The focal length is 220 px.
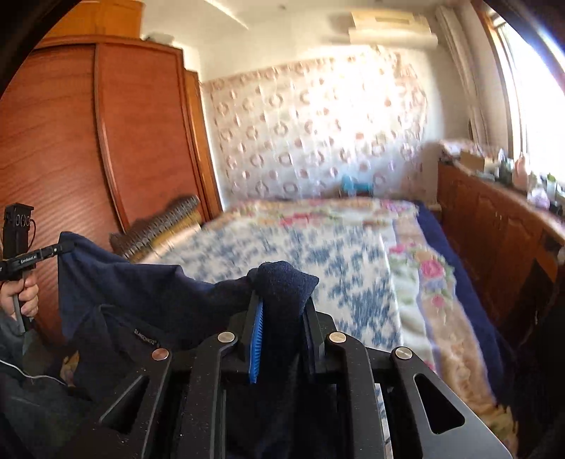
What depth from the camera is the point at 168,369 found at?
0.055 meters

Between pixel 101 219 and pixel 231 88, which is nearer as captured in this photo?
pixel 101 219

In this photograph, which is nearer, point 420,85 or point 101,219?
point 101,219

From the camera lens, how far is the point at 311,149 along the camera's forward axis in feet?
6.546

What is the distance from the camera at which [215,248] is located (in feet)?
1.574

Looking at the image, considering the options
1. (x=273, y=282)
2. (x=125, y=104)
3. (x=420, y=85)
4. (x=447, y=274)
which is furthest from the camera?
(x=420, y=85)

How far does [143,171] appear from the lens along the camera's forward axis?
970 mm

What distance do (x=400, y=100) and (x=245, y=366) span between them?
2.227m

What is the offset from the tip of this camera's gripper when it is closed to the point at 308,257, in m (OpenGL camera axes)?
(0.043, 0.007, -0.265)

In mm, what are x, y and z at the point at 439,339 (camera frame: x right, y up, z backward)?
(389, -247, -405)

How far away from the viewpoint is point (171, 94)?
1.043 metres

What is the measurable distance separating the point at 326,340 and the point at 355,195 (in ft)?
6.460

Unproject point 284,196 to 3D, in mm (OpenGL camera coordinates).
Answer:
(7, 468, -2296)

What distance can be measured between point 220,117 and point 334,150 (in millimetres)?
1298

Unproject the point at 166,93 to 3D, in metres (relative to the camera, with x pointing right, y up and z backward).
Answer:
(-0.744, 0.936, -0.998)

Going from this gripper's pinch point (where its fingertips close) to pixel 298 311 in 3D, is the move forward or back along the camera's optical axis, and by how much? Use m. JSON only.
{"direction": "back", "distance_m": 0.038}

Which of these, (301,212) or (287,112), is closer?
(301,212)

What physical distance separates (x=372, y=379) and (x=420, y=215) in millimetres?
1355

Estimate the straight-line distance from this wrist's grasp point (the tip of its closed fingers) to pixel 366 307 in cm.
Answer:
17.5

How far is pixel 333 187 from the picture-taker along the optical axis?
82.77 inches

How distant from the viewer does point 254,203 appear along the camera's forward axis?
63.64 inches

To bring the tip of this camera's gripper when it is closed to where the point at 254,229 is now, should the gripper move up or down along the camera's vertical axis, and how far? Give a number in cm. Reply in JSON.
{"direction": "up", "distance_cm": 6.5}

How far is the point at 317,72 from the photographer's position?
1.603 meters

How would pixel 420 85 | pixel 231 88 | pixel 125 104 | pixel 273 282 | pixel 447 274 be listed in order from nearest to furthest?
pixel 273 282, pixel 447 274, pixel 125 104, pixel 420 85, pixel 231 88

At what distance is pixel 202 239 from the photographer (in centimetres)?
53.9

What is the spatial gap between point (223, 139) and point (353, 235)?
221.0 cm

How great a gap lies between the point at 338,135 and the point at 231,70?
53.91 inches
